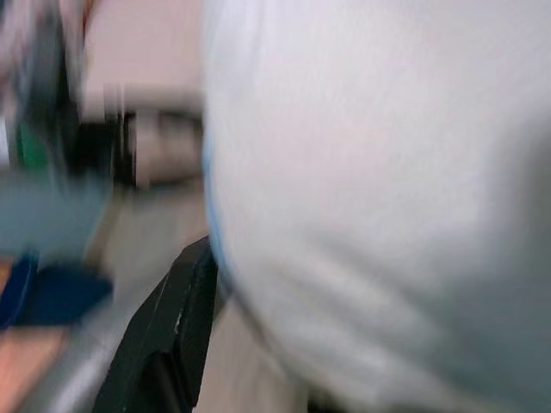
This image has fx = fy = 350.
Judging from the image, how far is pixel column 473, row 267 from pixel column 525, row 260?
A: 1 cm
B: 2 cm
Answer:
A: 1 cm
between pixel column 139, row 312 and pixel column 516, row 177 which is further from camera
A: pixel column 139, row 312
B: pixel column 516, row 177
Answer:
A: pixel column 139, row 312
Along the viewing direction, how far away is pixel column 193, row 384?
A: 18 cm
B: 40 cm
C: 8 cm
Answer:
C: 8 cm
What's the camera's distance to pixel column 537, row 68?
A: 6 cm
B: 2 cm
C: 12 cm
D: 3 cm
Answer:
A: 6 cm
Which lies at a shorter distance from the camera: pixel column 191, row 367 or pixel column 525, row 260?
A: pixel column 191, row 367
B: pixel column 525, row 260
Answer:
B: pixel column 525, row 260
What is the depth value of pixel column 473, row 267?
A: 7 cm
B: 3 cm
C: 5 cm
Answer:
A: 7 cm
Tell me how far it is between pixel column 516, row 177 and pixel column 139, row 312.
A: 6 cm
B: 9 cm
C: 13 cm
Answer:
B: 9 cm
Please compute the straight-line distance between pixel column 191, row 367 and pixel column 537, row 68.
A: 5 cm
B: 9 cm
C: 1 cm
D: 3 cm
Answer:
B: 9 cm
